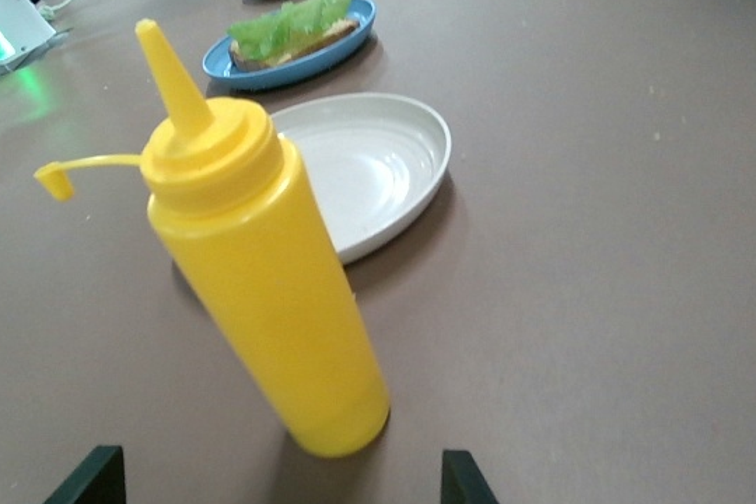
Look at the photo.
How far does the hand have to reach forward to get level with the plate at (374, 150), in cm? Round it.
24 centimetres.

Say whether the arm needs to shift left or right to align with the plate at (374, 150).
Right.

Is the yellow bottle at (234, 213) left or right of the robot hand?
Left.

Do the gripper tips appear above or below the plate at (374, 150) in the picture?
Below.

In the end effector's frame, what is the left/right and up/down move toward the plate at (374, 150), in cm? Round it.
Right: 5 centimetres, up: 11 centimetres.

